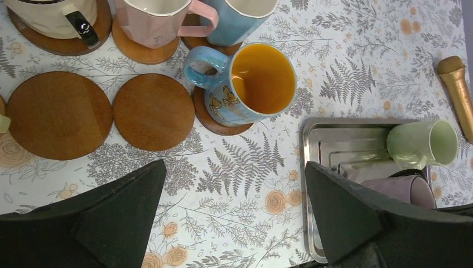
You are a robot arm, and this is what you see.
> A stop to keep the pale green cup at (423, 142) from being shoved away by the gripper should go on which side of the pale green cup at (423, 142), left or right, in the camera's view?
Right.
> If an object at the centre and the tray at (343, 142) were listed from right to left, would the tray at (343, 142) be listed after or before the centre object?
Before.
> Should someone who says the pale green cup at (423, 142) appears right of the gripper in the wrist camera view be corrected?
No.
